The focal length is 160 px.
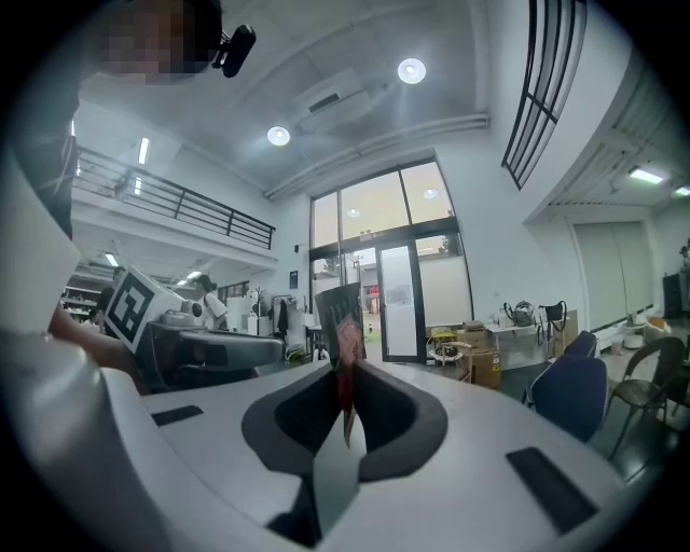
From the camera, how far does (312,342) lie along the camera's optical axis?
4.038 meters

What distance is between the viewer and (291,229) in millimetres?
5045

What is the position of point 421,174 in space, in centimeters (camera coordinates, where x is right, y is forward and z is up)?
(200.8, 390.1, 300.9)

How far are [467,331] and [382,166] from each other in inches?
188.19

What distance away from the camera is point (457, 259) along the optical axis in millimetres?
3241

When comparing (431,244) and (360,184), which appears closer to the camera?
(431,244)

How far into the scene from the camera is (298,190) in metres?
5.077

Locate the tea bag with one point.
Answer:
(341, 313)

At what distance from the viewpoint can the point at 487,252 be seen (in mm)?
2736

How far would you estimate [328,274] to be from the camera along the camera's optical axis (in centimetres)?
461.8

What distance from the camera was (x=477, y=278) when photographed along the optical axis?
2820 millimetres

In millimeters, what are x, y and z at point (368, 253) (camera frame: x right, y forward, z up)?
(528, 4550, 765)

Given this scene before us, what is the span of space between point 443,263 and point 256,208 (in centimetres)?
586.9

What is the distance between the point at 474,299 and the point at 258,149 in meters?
6.880

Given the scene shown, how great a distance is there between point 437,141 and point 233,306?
354.29 inches

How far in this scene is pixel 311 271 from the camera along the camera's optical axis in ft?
15.850

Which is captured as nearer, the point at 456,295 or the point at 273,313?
the point at 456,295
